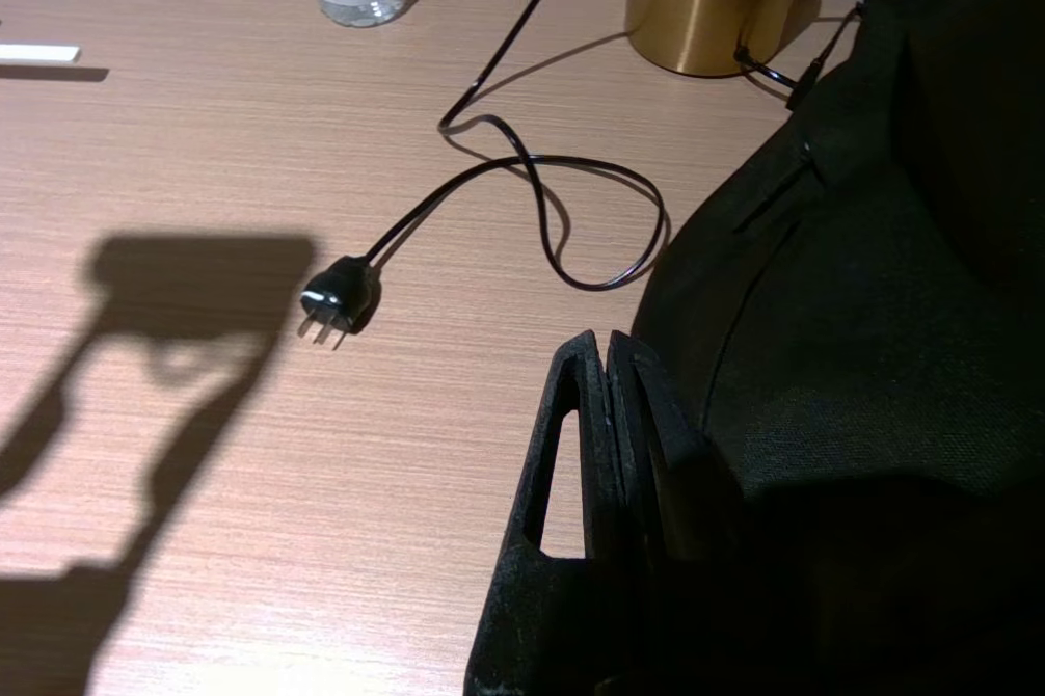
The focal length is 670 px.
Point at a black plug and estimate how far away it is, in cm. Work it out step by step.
Position in the image: (339, 297)
Opposite edges: (312, 278), (364, 326)
Size in the image = sqrt((364 - 312)^2 + (326 - 278)^2) = 71 px
Physical size: about 3.7 cm
Depth = focal length * physical size / size in the image = 670 * 3.7 / 71 = 34.9 cm
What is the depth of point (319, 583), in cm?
30.1
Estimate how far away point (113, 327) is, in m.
0.37
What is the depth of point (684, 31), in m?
0.44
